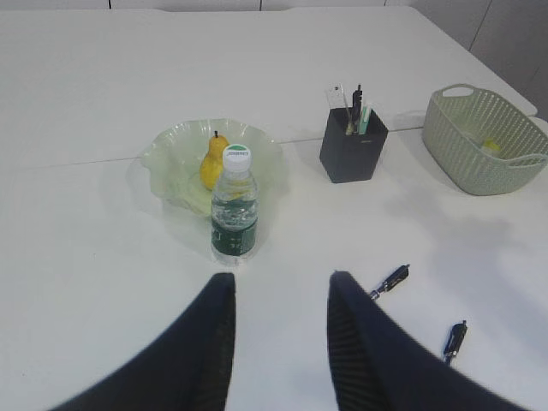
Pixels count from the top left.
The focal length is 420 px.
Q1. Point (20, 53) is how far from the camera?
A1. The range from the camera to point (20, 53) is 90.7 cm.

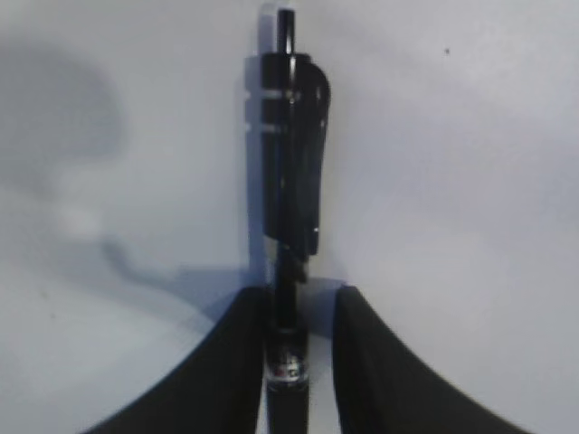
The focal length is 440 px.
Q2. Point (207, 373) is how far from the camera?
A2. The range from the camera to point (207, 373) is 7.7 cm.

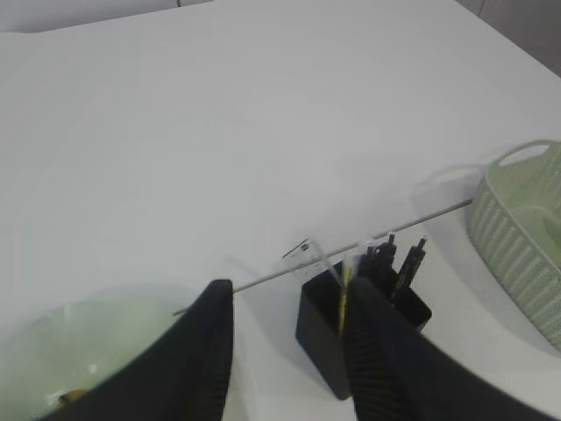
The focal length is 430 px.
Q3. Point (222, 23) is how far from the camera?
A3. The range from the camera to point (222, 23) is 76.7 cm.

